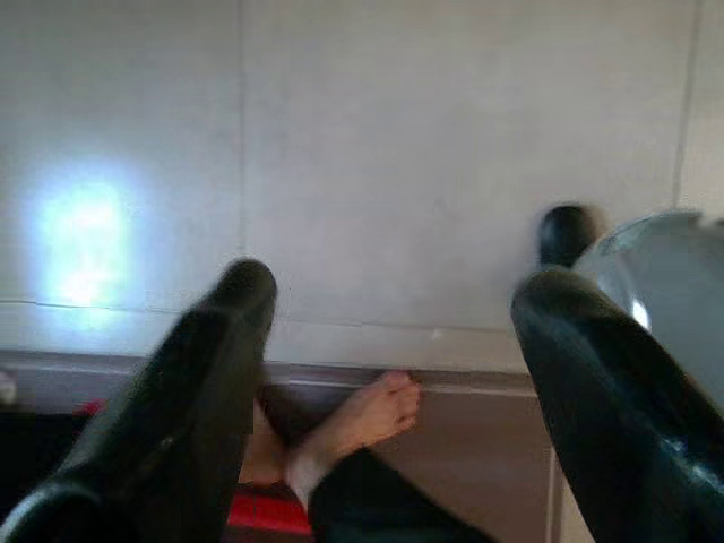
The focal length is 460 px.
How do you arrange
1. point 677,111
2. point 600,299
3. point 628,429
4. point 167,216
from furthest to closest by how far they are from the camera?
point 167,216 → point 677,111 → point 600,299 → point 628,429

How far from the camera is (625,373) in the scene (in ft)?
0.210

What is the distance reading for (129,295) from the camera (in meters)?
0.742

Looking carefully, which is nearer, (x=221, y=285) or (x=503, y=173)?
(x=221, y=285)

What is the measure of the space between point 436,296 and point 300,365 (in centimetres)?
22.9

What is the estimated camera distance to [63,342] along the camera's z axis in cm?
77.6

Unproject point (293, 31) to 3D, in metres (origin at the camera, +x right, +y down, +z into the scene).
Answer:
(-0.101, -0.325, 0.632)

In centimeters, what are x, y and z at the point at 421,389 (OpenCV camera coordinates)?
(7.8, 17.3, 66.3)

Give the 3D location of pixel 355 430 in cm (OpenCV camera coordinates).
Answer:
(-1.5, 21.6, 61.7)

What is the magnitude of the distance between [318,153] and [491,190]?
24.2 centimetres

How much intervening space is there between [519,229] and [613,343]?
575 millimetres

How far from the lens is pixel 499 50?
23.25 inches

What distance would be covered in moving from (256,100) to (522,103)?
36.4 centimetres

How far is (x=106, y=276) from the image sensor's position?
29.26 inches

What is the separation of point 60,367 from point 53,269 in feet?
0.542

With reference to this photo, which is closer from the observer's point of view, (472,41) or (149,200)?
(472,41)

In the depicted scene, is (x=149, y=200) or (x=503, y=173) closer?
(x=503, y=173)

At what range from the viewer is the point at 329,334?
0.683 metres

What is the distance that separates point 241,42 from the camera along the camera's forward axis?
0.649 m

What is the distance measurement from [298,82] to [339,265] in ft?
0.860

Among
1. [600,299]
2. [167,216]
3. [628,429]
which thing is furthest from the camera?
[167,216]

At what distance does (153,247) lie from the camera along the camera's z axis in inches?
28.57

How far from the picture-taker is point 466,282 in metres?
0.641
